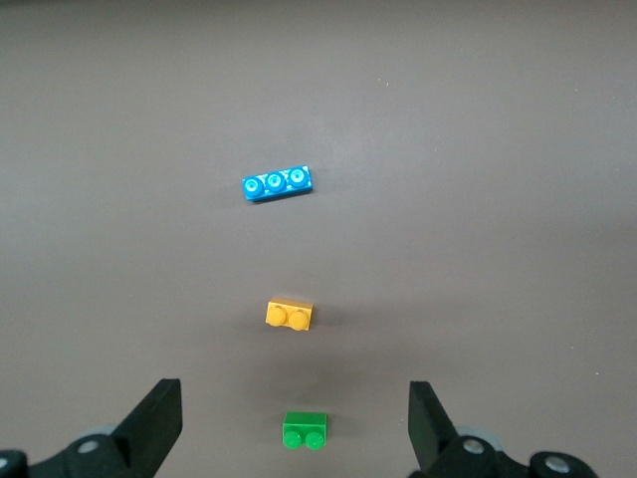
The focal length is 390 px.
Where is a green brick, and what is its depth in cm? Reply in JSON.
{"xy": [305, 429], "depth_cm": 55.3}
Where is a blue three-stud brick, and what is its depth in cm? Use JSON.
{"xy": [279, 183], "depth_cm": 53.4}
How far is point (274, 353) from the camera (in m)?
0.591
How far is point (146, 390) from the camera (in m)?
0.600
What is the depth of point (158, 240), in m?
0.586
